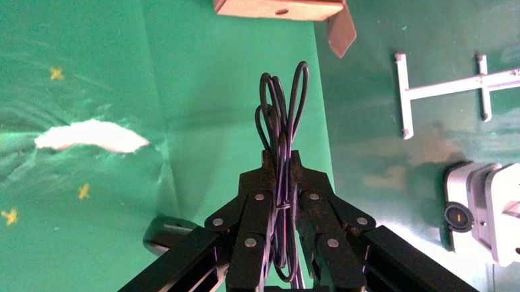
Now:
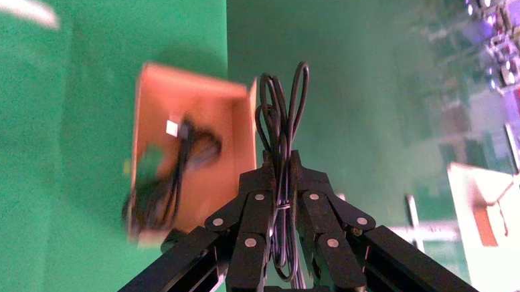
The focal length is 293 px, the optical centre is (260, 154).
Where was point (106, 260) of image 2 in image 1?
[198, 35]
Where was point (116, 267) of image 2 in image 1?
[208, 43]
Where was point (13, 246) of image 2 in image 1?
[114, 9]
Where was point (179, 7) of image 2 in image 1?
out of view
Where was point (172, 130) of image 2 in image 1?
out of view
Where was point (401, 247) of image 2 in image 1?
on the gripper
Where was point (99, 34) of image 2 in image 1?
out of view
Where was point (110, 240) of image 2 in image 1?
[197, 15]
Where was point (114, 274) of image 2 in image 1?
[207, 49]
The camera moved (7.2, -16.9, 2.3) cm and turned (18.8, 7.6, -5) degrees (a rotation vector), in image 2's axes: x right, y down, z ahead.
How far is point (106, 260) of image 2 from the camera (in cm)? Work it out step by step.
In image 1: (198, 35)
Lens distortion: small
With the camera's turn undone = (198, 35) rotated by (-18.8, -7.6, 5) degrees = (168, 129)
Parallax in y = 129 − 260 = -131 px
Pixels from centre = 129 − 154 = -25 px
Depth = (focal length × move down − pixels from centre × move ahead) ÷ parallax = (293 × (-16.9) − (-25) × 2.3) ÷ (-131) = (-4951.7 − (-57.5)) ÷ (-131) = -4894.2 ÷ (-131) = 37.4 cm
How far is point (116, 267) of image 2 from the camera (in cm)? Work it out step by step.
In image 1: (208, 43)
Lens distortion: small
With the camera's turn undone = (208, 43) rotated by (-18.8, -7.6, 5) degrees = (177, 137)
Parallax in y = 137 − 267 = -130 px
Pixels from centre = 137 − 154 = -17 px
Depth = (focal length × move down − pixels from centre × move ahead) ÷ parallax = (293 × (-16.9) − (-17) × 2.3) ÷ (-130) = (-4951.7 − (-39.1)) ÷ (-130) = -4912.6 ÷ (-130) = 37.8 cm
